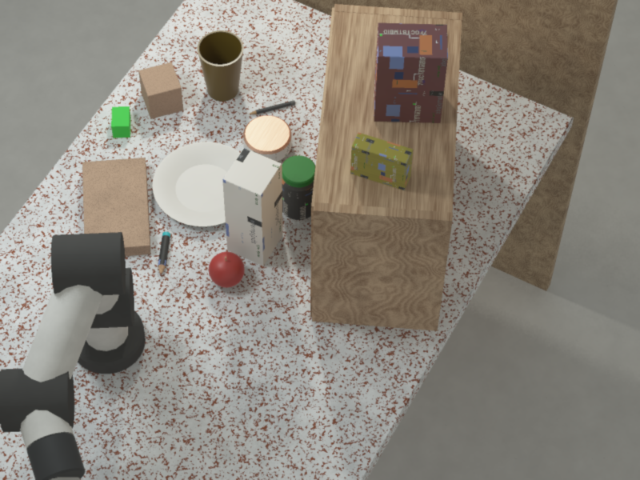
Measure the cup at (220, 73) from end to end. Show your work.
Actual size ≈ 12.8 cm
Opposite edges: (220, 30), (220, 101)
Size in the image = 101 − 30 = 71 px
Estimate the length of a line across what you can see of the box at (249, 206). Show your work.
Actual size ≈ 9.8 cm
Opposite edges: (225, 207), (282, 206)
Size in the image = √((282 − 225)² + (207 − 206)²) = 57 px
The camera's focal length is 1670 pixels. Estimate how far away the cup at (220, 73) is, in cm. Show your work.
Depth = focal length × actual size / size in the image = 1670 × 12.8 / 71 = 301.1 cm
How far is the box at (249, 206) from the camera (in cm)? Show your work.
Depth = focal length × actual size / size in the image = 1670 × 9.8 / 57 = 287.1 cm
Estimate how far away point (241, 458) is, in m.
2.61
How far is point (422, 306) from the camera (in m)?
2.68
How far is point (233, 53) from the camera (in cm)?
296.6
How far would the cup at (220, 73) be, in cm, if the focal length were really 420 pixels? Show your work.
Depth = focal length × actual size / size in the image = 420 × 12.8 / 71 = 75.7 cm
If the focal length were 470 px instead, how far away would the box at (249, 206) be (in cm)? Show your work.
Depth = focal length × actual size / size in the image = 470 × 9.8 / 57 = 80.8 cm
